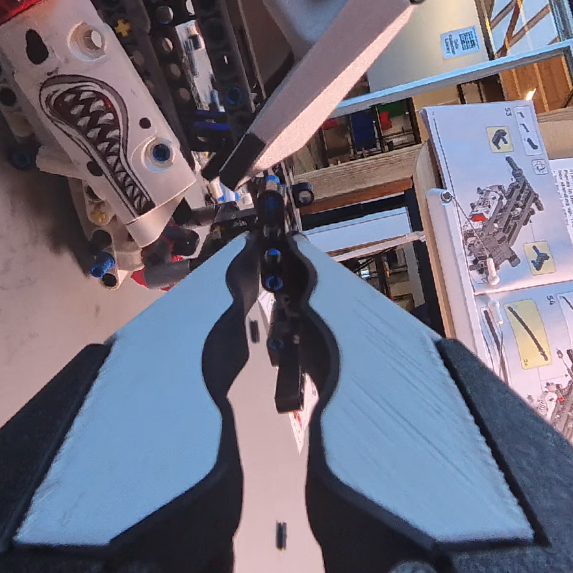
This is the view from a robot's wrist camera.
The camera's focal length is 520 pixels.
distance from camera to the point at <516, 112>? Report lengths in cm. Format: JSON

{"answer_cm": 54.9}

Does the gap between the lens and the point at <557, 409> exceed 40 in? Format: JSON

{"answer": false}

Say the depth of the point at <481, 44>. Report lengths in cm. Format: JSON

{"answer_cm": 407.9}

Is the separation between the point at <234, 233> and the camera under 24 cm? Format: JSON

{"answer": true}

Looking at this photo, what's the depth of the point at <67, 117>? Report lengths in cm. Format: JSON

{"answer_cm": 13.1}

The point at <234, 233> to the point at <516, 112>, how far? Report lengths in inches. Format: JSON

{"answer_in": 19.3}

